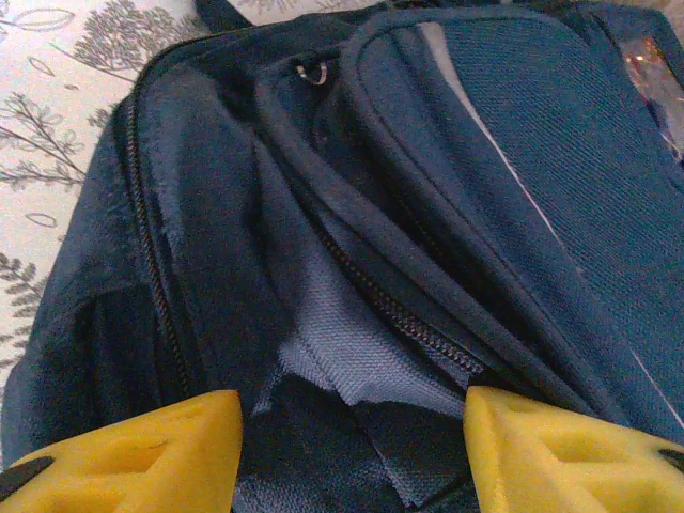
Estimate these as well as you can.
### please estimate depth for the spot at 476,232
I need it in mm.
107 mm.

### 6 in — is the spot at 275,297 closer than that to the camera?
Yep.

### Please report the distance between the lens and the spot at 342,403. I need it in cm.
10.4 cm.

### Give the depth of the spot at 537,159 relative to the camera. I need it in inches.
5.4 in.

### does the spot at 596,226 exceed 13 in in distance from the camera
Nope.

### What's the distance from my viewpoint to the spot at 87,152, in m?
0.155 m.

